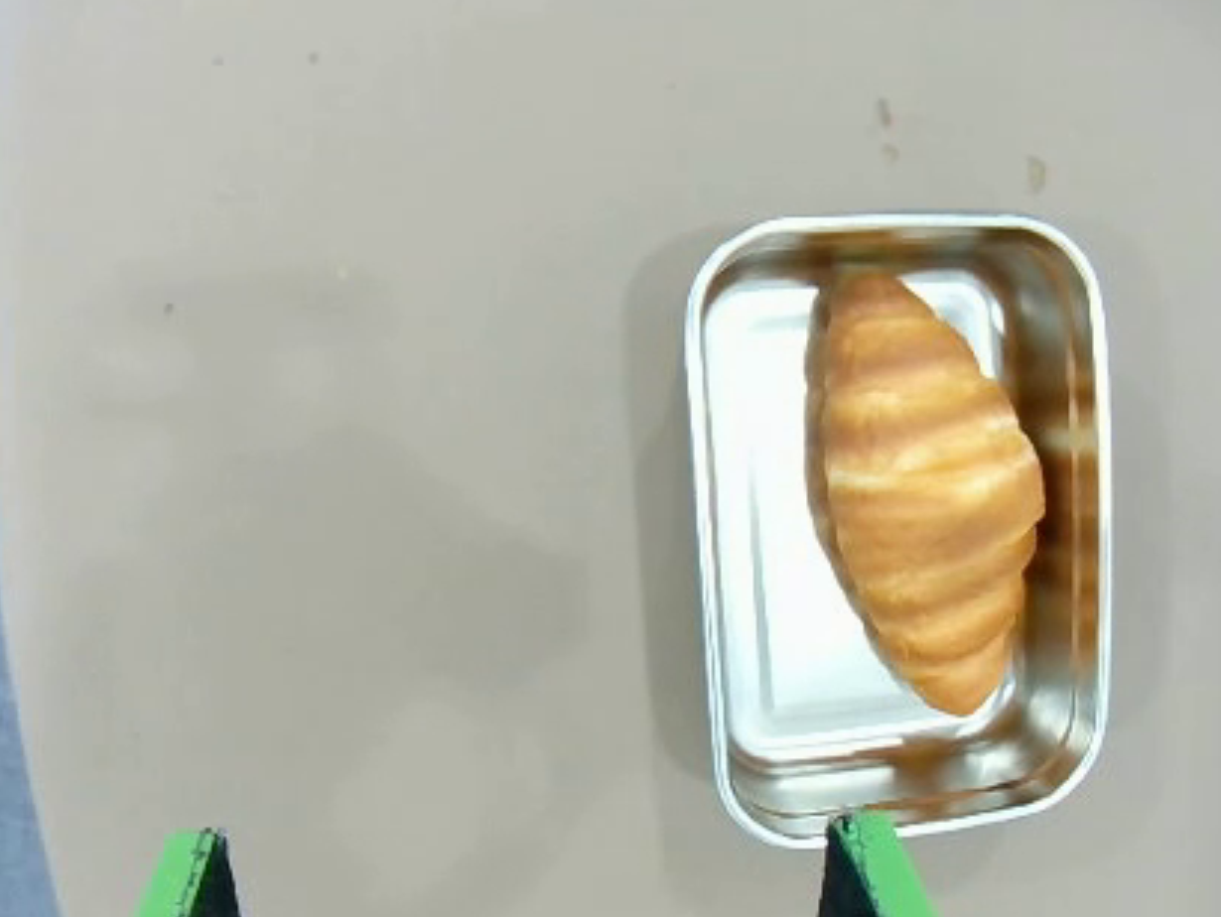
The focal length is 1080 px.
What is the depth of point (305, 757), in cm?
37.0
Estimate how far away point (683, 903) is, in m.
0.383
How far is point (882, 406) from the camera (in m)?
0.306
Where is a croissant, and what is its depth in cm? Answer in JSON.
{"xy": [921, 459], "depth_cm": 30.4}
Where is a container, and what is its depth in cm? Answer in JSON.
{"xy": [820, 733], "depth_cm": 36.9}
